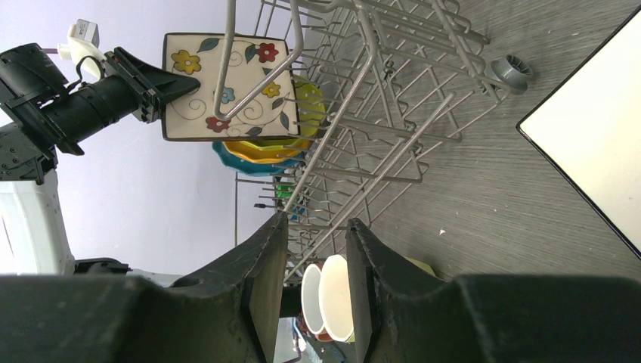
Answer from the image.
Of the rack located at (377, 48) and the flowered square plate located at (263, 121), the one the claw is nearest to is the rack.
